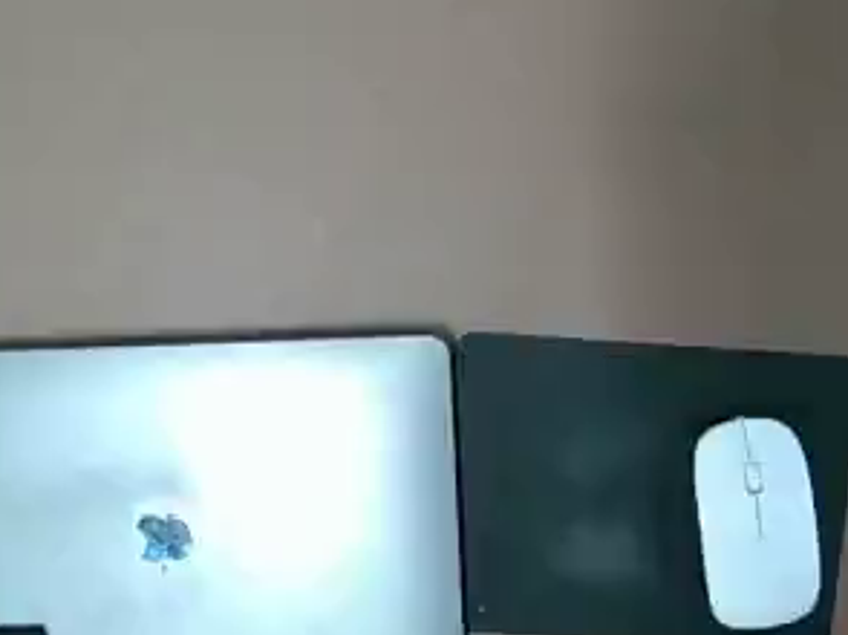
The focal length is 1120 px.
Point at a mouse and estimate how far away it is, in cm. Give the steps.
Location: (762, 546)
Opposite edges: (746, 420), (770, 627)
Span in pixels = √((770 − 746)² + (627 − 420)²) = 208 px
Actual span ≈ 10.9 cm
Depth = focal length × actual span / span in pixels = 1120 × 10.9 / 208 = 58.7 cm
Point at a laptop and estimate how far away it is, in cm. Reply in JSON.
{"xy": [223, 518], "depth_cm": 58.5}
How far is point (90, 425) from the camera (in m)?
0.58
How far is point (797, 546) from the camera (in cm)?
56.1
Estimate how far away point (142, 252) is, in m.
0.58
